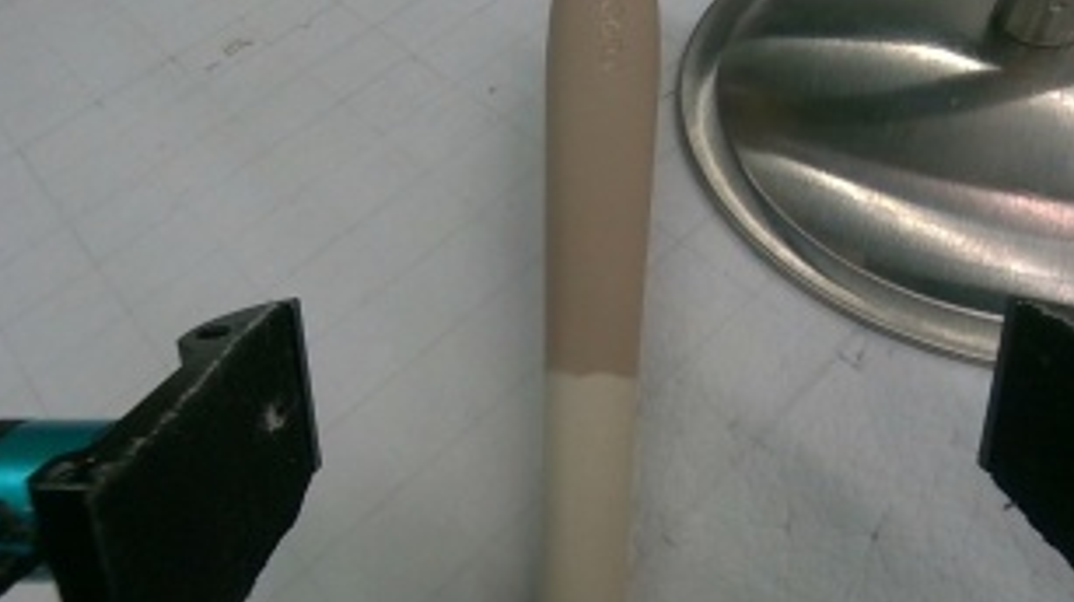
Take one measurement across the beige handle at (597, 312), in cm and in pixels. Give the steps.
Real span ≈ 1.6 cm
Edge pixels: (546, 310), (641, 314)
Span in pixels = √((641 − 546)² + (314 − 310)²) = 95 px
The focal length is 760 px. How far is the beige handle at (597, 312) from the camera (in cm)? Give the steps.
Distance = focal length × real span ÷ span in pixels = 760 × 1.6 ÷ 95 = 12.8 cm
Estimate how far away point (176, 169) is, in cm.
19.3
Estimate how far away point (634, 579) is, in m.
0.12
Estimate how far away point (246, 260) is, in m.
0.17
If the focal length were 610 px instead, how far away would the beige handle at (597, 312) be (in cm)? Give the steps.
Distance = focal length × real span ÷ span in pixels = 610 × 1.6 ÷ 95 = 10.3 cm
